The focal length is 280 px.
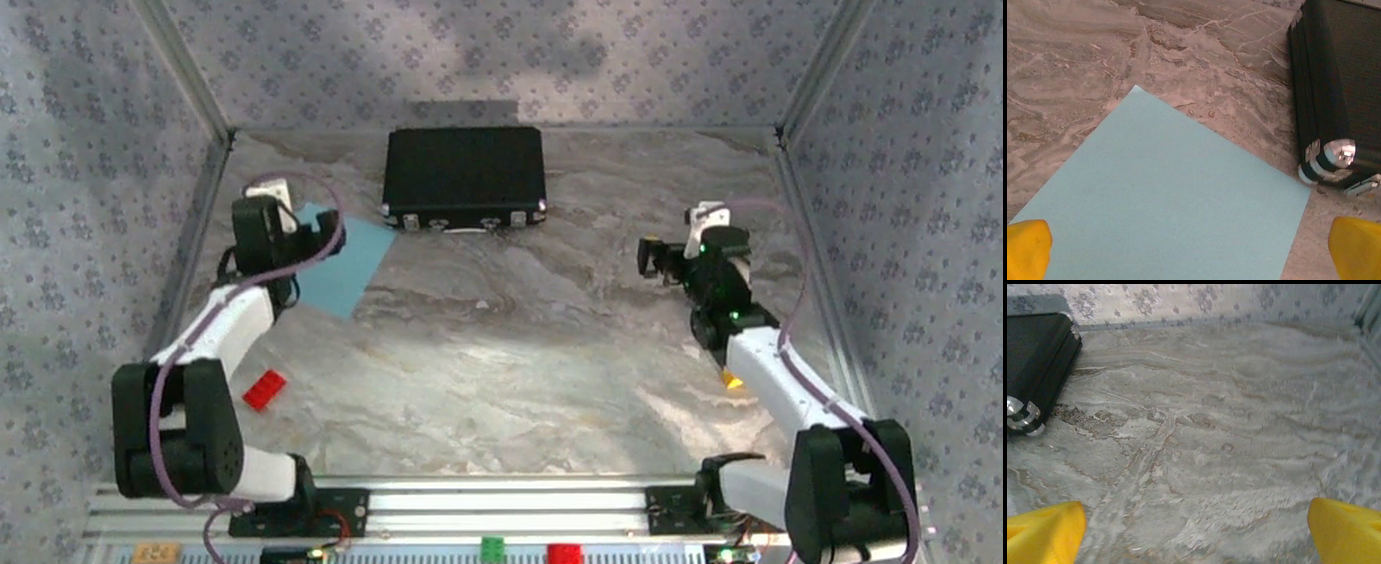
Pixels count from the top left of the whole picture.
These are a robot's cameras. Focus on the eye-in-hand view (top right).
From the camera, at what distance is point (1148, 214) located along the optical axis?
22.7 cm

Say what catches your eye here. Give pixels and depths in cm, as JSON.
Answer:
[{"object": "marbled table", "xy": [1045, 66], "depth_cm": 27.4}, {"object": "black case", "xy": [1358, 87], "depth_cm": 23.5}]

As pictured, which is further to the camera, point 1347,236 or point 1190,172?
point 1190,172

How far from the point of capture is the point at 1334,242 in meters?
0.09

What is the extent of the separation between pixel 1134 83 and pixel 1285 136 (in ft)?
0.54

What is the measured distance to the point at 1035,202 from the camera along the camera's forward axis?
21.5 cm

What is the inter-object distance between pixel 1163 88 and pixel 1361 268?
0.776 feet

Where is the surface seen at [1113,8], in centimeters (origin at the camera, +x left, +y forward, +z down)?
(9.8, 32.6, -15.9)

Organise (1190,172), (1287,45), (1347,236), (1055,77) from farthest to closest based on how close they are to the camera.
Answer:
(1287,45) → (1055,77) → (1190,172) → (1347,236)

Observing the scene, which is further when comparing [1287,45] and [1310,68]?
[1287,45]

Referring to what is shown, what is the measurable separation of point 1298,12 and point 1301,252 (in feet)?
0.82

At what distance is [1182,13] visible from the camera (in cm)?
34.2

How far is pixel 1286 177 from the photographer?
0.26 m

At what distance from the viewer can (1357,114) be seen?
221 millimetres

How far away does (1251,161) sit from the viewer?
265mm

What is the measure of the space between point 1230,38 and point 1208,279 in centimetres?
26.2

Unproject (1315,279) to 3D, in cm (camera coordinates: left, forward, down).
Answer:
(-9.6, 22.6, 11.1)

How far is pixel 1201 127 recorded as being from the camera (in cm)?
27.2
